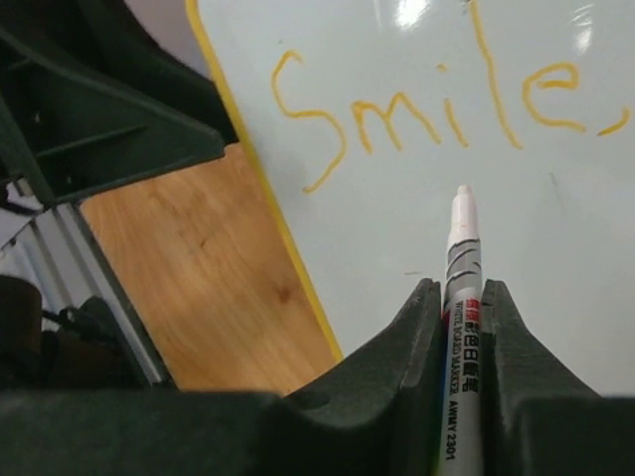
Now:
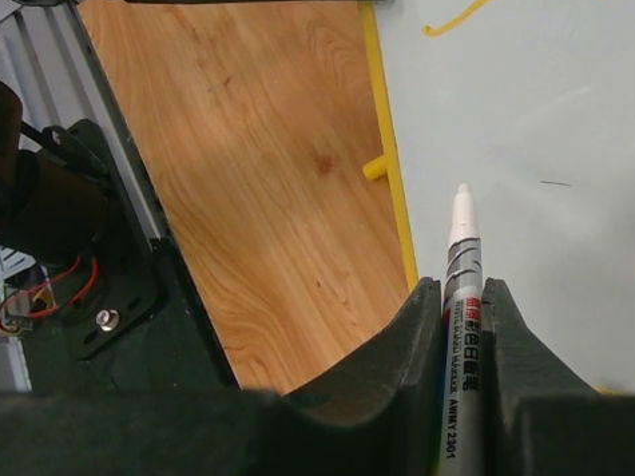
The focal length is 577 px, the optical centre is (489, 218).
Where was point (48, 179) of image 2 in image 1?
[67, 350]
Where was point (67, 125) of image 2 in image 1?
[79, 304]
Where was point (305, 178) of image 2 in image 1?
[270, 308]
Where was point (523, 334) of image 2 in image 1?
on the gripper
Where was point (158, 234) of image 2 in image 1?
[159, 378]
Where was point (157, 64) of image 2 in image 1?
[146, 240]
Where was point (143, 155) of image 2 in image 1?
[141, 316]
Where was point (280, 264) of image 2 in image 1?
[257, 381]
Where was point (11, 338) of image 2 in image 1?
out of view
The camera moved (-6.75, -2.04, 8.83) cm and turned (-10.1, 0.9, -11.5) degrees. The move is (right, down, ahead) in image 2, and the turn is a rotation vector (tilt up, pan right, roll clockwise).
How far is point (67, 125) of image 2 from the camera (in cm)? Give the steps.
Same point in image 1: (79, 304)
Lens distortion: small
With the camera's turn undone = (79, 304) rotated by (10.1, -0.9, 11.5) degrees = (66, 117)
Parallax in y = 117 - 125 = -8 px, too small to triangulate
Depth ~ 47.2 cm
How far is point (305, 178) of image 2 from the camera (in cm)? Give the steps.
Same point in image 1: (270, 308)
Lens distortion: small
With the camera's turn undone = (270, 308) rotated by (10.1, -0.9, 11.5) degrees = (257, 160)
Parallax in x = 257 - 305 = -48 px
Pixels from centre = 257 - 489 = -232 px
Depth = (focal length * move right - pixels from centre * move ahead) / parallax = (577 * (-6.75) - (-232) * 8.83) / (-48) = (-3894.75 - (-2048.56)) / (-48) = -1846.19 / (-48) = 38.5 cm
